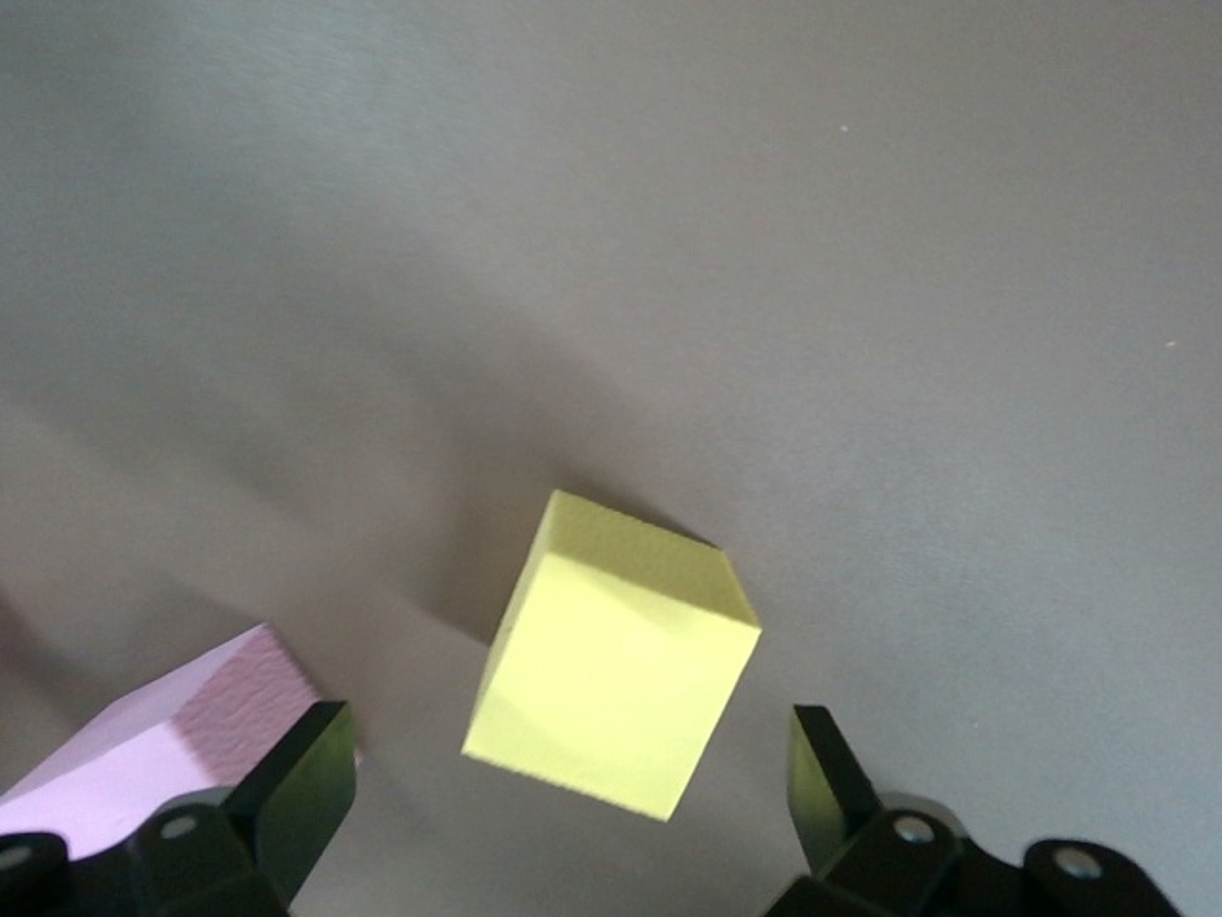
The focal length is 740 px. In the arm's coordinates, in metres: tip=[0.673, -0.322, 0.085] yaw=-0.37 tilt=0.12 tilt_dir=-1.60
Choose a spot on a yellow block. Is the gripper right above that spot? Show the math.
Yellow block: pixel (613, 677)
Going straight down, the gripper lands at: (573, 684)
Gap right in the image: about 0.010 m
Gap up in the image: about 0.001 m
Image right, in the arm's axes = (cos(yaw), sin(yaw)) = (cos(-0.37), sin(-0.37)) = (0.932, -0.362)
Image up, in the arm's axes = (-sin(yaw), cos(yaw)) = (0.362, 0.932)
Move = gap right * image right + gap up * image up = 0.010 * (0.932, -0.362) + 0.001 * (0.362, 0.932) = (0.010, -0.003) m
Goal = tip + move = (0.673, -0.322) + (0.010, -0.003) = (0.683, -0.325) m
Distance to move = sqrt(0.010^2 + (-0.003)^2) = 0.010 m
Lined up (within 0.02 m)? 0.010 < 0.02, so yes
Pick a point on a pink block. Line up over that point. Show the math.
Pink block: pixel (163, 734)
Going straight down, the gripper lands at: (573, 684)
Gap right in the image: about -0.109 m
Gap up in the image: about -0.013 m
Image right, in the arm's axes = (cos(yaw), sin(yaw)) = (cos(-0.37), sin(-0.37)) = (0.932, -0.362)
Image up, in the arm's axes = (-sin(yaw), cos(yaw)) = (0.362, 0.932)
Move = gap right * image right + gap up * image up = -0.109 * (0.932, -0.362) + (-0.013) * (0.362, 0.932) = (-0.106, 0.027) m
Goal = tip + move = (0.673, -0.322) + (-0.106, 0.027) = (0.567, -0.295) m
Distance to move = sqrt((-0.106)^2 + 0.027^2) = 0.109 m
Lined up to begin with (within 0.02 m)? 0.109 >= 0.02, so no
